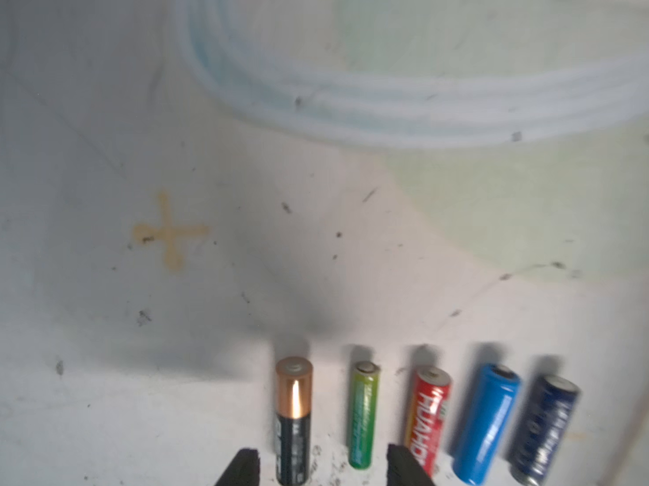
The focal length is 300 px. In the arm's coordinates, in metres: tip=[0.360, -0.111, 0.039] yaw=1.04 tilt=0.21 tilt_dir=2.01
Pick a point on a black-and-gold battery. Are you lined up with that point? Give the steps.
Black-and-gold battery: pixel (293, 422)
Going straight down, the gripper lands at: (315, 393)
Error right in the image ≈ -0.009 m
Error up in the image ≈ -0.002 m
Image right, in the arm's axes = (cos(yaw), sin(yaw)) = (cos(1.04), sin(1.04)) = (0.506, 0.862)
Image up, in the arm's axes = (-sin(yaw), cos(yaw)) = (-0.862, 0.506)
Move = error right × image right + error up × image up = -0.009 × (0.506, 0.862) + (-0.002) × (-0.862, 0.506) = (-0.003, -0.009) m
Goal = tip + move = (0.360, -0.111) + (-0.003, -0.009) = (0.357, -0.120) m
Distance to move = √((-0.003)² + (-0.009)²) = 0.009 m
Lined up (within 0.02 m)? 0.009 < 0.02, so yes
